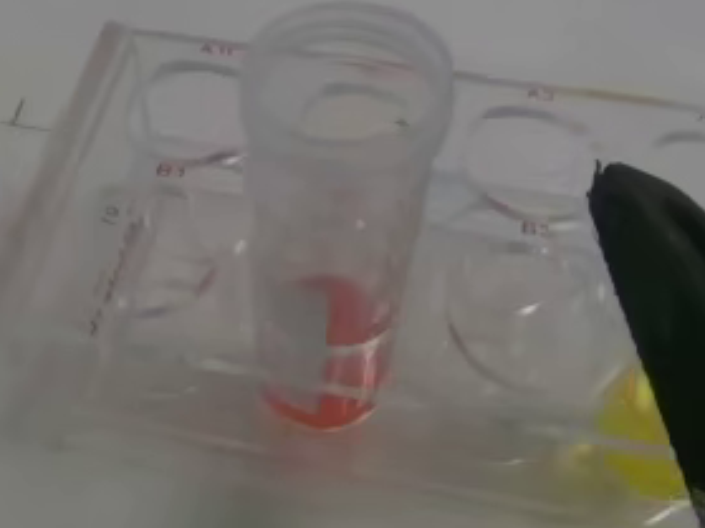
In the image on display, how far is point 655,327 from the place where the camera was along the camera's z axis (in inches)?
4.32

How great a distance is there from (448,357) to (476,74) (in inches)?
4.50

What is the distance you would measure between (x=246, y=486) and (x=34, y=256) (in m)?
0.10

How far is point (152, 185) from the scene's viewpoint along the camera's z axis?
0.26m

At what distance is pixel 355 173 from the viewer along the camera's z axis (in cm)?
12.8

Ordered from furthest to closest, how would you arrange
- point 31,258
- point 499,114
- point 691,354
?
point 499,114 → point 31,258 → point 691,354

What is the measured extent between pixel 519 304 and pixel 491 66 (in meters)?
0.10

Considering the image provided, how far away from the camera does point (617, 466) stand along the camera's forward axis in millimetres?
203

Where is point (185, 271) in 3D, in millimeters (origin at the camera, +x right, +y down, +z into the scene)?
(-49, 2, 235)

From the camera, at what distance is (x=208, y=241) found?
0.24 metres

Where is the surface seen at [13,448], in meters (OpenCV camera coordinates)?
(-0.088, 0.048, 0.206)

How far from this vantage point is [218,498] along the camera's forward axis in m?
0.20

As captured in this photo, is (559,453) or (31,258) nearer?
(559,453)

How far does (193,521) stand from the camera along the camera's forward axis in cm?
20.0

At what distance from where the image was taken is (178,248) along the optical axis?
0.788 ft

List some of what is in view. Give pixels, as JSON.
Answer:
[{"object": "clear rack", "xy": [132, 269]}]
